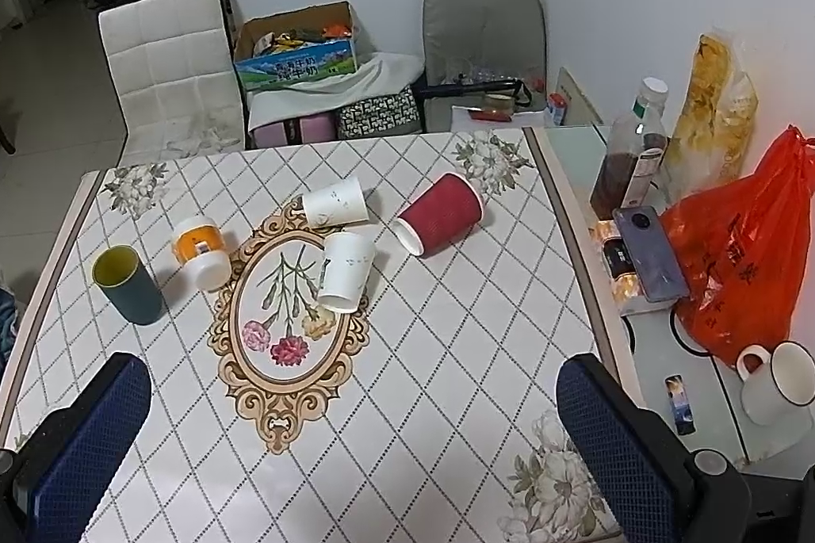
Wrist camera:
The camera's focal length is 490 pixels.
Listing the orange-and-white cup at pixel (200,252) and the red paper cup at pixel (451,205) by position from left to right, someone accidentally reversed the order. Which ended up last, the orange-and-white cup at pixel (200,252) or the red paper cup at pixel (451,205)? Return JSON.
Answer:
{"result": "the orange-and-white cup"}
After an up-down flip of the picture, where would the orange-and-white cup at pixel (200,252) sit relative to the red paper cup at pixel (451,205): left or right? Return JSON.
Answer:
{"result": "left"}
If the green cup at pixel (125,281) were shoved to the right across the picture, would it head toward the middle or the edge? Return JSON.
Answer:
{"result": "the middle"}
